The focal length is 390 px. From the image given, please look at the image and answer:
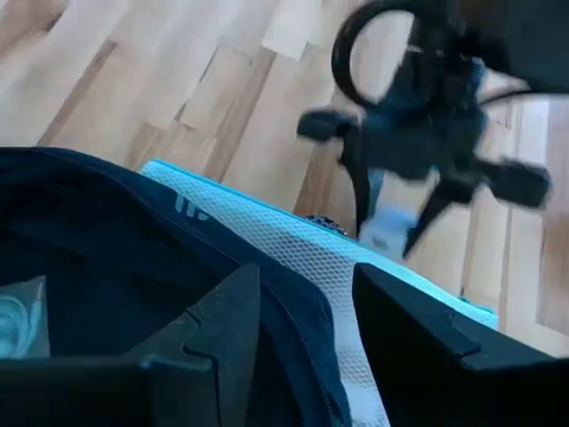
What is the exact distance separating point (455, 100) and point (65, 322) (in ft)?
0.97

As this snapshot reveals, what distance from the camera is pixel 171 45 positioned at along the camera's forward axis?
1.219ft

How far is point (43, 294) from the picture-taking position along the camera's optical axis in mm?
260

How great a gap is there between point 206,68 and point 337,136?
0.16 meters

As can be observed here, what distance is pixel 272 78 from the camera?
0.39m

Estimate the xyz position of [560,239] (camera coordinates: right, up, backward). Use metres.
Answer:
(0.305, -0.028, -0.428)

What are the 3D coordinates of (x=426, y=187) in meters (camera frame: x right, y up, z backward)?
(0.146, 0.026, -0.401)

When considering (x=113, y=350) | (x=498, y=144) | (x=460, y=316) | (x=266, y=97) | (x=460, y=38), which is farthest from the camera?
(x=498, y=144)

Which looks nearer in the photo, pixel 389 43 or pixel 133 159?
pixel 133 159

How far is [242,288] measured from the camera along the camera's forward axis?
84 millimetres

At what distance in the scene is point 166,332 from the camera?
0.06 meters

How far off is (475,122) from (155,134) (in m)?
0.25

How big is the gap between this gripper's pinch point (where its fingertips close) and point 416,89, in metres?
0.19

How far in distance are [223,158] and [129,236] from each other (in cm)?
11.8

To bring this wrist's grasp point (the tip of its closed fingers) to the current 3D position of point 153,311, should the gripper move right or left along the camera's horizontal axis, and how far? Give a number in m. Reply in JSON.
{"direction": "left", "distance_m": 0.100}

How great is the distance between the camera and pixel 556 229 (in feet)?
1.41

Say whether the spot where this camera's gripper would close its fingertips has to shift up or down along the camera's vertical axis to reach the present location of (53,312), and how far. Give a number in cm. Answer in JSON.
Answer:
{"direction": "down", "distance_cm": 4.8}

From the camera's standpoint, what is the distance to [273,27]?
412mm

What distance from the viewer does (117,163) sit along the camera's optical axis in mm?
324

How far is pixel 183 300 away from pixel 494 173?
228 mm

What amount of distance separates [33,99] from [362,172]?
0.929 feet

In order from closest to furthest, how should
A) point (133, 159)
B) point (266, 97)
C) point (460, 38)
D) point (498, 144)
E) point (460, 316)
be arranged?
1. point (460, 316)
2. point (460, 38)
3. point (133, 159)
4. point (266, 97)
5. point (498, 144)

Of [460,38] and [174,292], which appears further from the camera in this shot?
[174,292]

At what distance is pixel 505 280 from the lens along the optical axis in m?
0.39

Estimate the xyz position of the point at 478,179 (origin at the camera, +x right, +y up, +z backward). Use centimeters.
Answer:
(12.8, 2.2, -25.5)

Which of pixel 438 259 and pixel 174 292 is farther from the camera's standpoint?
pixel 438 259

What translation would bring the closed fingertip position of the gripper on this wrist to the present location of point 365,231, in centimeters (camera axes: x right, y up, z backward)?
(6.1, 0.4, -22.0)
